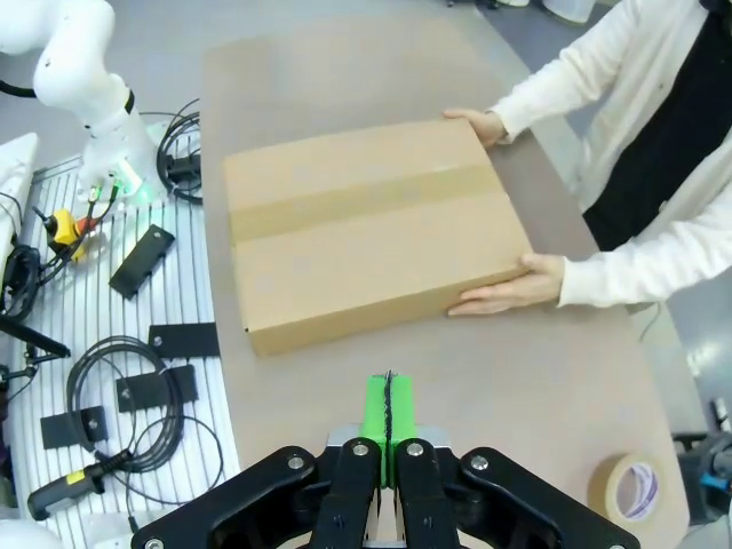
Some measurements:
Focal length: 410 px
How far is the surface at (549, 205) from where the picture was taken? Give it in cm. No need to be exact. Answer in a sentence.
In this image, the depth of the surface at (549, 205) is roughly 64 centimetres.
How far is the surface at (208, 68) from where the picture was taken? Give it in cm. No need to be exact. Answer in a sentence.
In this image, the depth of the surface at (208, 68) is roughly 75 centimetres.
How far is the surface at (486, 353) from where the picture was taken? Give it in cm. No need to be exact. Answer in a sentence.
In this image, the depth of the surface at (486, 353) is roughly 53 centimetres.
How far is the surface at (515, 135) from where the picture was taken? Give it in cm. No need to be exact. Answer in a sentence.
In this image, the depth of the surface at (515, 135) is roughly 63 centimetres.
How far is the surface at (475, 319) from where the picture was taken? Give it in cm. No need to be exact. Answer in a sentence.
In this image, the depth of the surface at (475, 319) is roughly 55 centimetres.
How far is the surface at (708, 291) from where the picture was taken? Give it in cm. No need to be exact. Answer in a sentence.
In this image, the depth of the surface at (708, 291) is roughly 160 centimetres.
